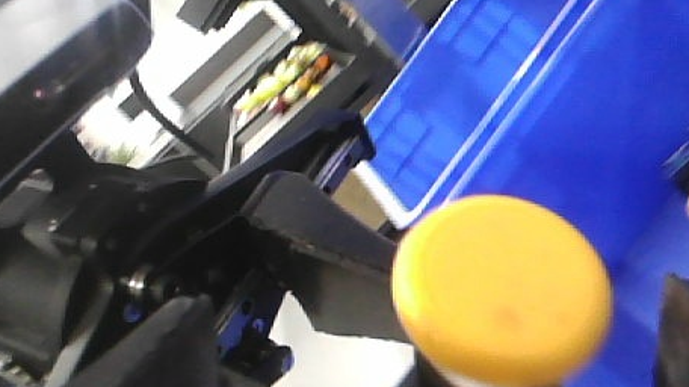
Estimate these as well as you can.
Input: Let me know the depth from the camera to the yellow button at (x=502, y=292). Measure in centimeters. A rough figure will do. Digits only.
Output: 13
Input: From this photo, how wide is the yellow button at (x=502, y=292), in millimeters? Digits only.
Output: 38
